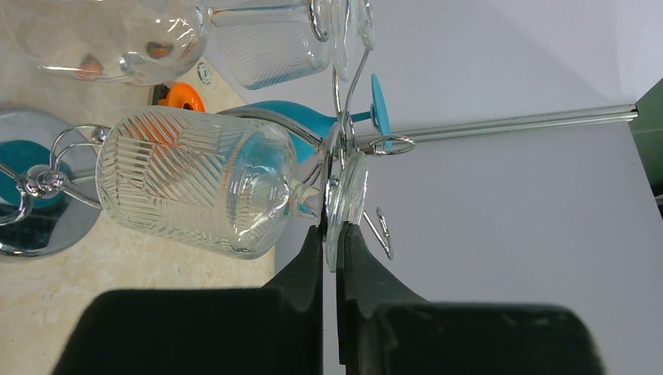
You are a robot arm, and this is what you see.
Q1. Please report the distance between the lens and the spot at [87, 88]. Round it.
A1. About 16 inches from the camera.

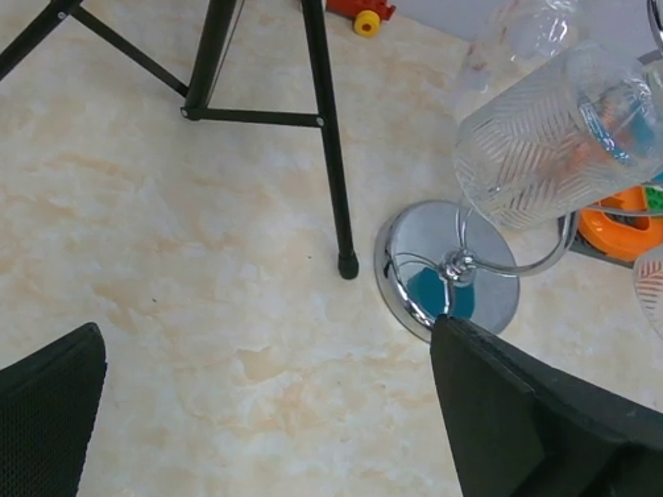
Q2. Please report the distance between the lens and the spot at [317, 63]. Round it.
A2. About 15 inches from the camera.

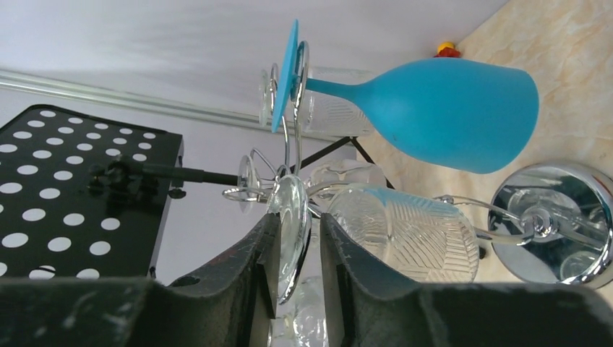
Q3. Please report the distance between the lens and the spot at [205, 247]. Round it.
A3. About 29 inches from the camera.

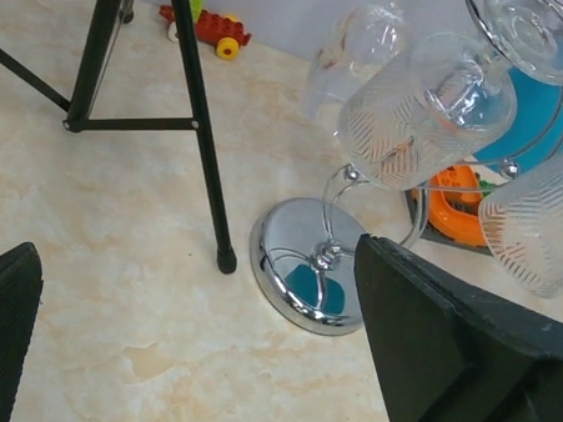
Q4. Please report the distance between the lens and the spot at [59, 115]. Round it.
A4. About 20 inches from the camera.

